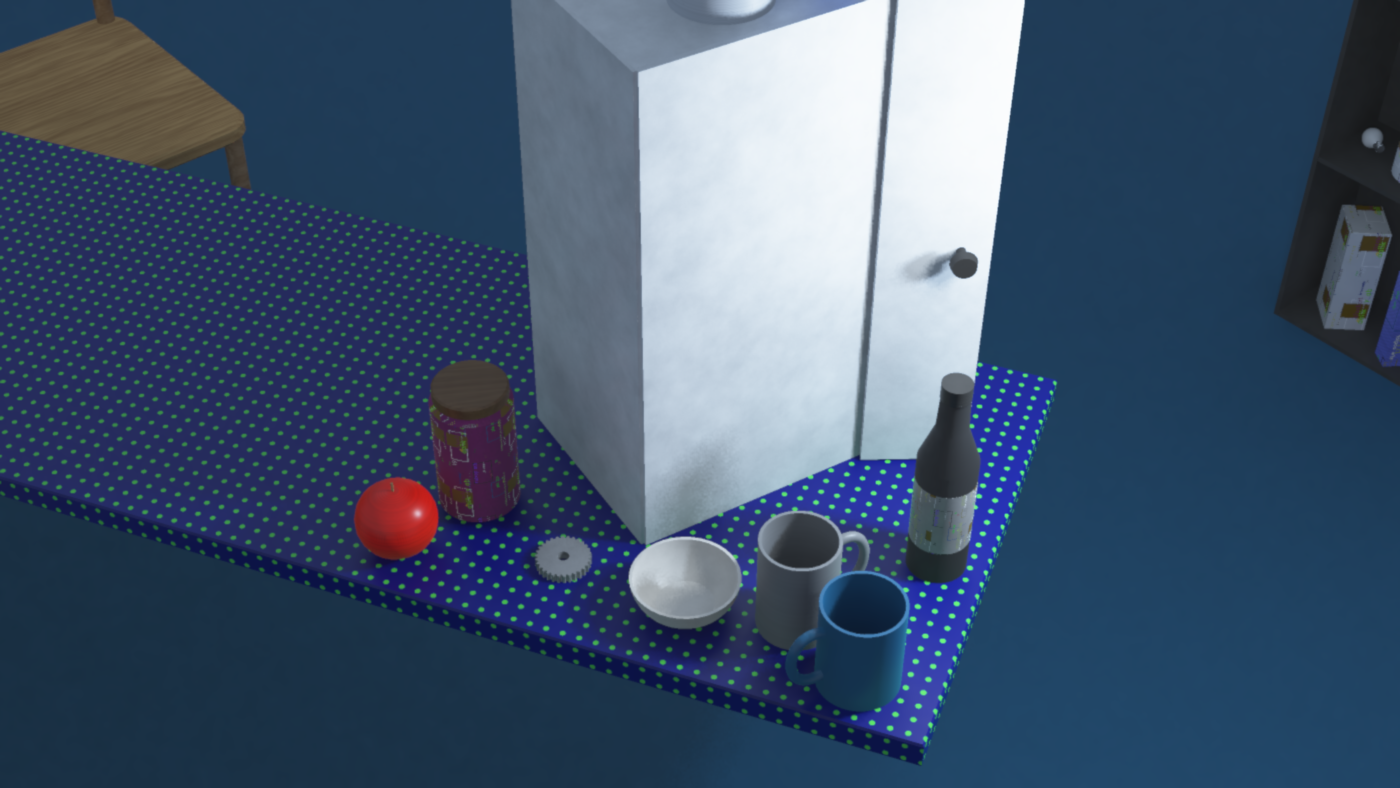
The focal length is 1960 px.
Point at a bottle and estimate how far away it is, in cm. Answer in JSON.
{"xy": [944, 488], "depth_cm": 181.9}
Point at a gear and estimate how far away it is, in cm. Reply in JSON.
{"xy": [563, 567], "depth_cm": 190.1}
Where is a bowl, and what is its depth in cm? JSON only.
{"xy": [685, 581], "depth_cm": 189.5}
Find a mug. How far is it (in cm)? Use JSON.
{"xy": [795, 588], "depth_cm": 178.0}
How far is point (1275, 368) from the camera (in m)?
3.192
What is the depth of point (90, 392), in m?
2.106
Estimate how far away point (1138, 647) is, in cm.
273.3
